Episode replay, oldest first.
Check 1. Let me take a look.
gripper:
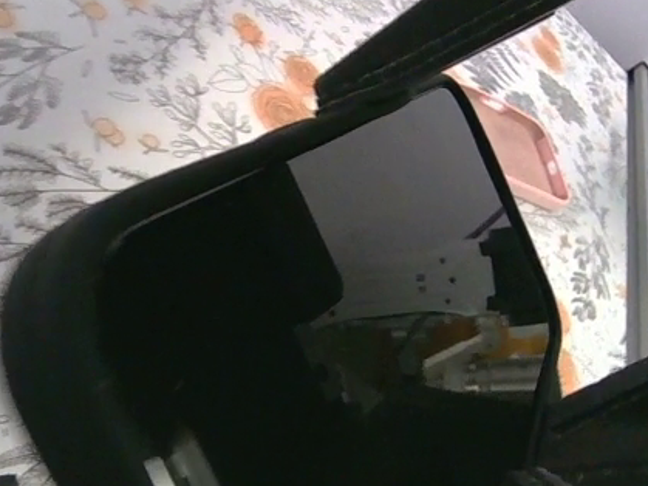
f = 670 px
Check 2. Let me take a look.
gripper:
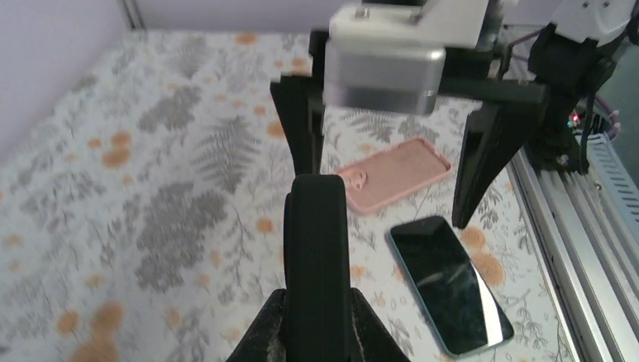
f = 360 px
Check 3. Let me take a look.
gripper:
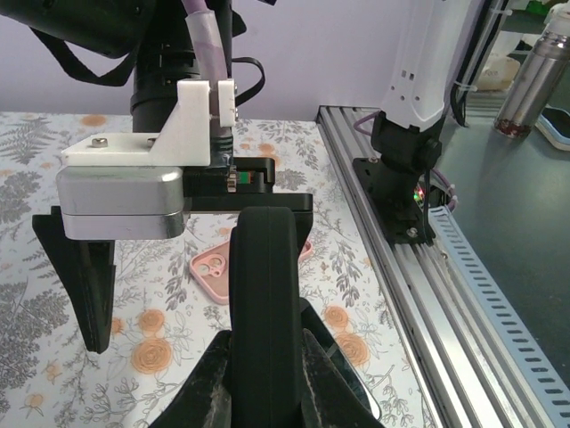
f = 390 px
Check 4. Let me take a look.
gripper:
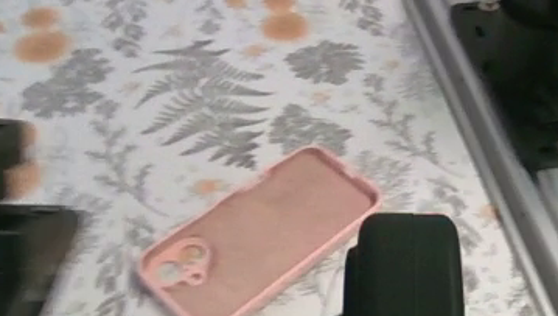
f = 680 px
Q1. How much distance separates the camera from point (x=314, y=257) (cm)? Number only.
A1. 41.6

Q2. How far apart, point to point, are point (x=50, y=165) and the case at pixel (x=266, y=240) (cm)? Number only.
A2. 16.5

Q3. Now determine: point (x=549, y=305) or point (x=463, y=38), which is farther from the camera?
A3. point (x=463, y=38)

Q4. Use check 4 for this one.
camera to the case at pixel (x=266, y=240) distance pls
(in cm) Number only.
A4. 43.1

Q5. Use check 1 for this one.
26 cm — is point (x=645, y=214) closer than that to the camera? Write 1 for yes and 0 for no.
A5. 0

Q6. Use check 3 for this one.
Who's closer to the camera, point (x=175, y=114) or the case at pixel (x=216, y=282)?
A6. point (x=175, y=114)

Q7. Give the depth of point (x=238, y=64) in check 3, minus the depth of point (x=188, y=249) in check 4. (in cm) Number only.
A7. 31.2

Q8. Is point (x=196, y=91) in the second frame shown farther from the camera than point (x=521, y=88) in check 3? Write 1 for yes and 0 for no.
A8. 0

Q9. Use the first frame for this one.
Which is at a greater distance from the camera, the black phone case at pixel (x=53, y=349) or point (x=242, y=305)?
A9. point (x=242, y=305)

